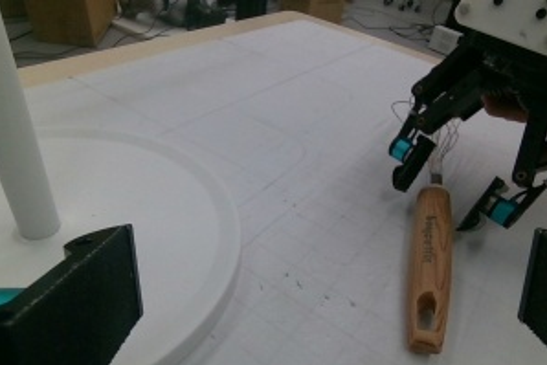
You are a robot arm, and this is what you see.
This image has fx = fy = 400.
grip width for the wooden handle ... 0.9 inches
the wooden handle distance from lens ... 8.6 inches
